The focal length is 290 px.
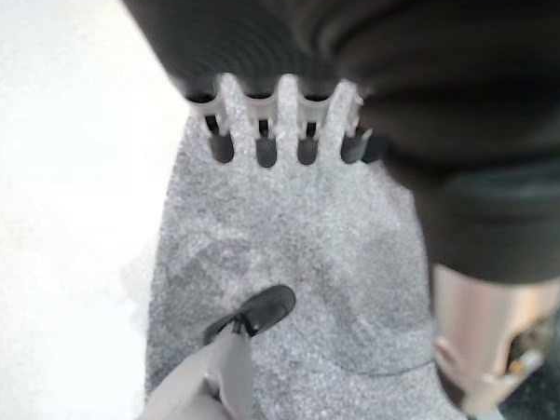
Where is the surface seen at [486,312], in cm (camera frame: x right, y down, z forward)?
(5.4, 2.7, 7.4)

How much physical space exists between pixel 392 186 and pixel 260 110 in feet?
2.091

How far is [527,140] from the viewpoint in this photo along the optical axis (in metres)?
0.041

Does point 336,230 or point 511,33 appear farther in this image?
point 336,230

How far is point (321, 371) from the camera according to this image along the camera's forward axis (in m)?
0.565

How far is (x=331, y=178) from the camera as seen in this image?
0.664m

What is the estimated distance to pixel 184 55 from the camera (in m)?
0.068

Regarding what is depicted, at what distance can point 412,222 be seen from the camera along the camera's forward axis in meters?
0.678

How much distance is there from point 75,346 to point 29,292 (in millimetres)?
131

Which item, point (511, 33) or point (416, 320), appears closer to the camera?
point (511, 33)

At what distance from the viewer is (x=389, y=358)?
0.591m

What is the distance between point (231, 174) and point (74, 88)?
36.4 centimetres

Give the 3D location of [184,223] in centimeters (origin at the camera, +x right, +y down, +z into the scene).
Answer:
(-19.3, 2.9, 59.8)

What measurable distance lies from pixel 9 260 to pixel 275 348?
0.521m

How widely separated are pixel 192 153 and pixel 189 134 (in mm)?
42

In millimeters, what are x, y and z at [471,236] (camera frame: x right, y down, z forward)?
(39, 5, 58)

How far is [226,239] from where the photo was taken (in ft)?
1.964

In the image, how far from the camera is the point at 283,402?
0.544m

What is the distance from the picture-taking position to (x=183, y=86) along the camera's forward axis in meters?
0.082

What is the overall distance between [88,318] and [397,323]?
61.1 centimetres

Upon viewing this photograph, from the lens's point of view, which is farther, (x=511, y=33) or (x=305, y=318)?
(x=305, y=318)
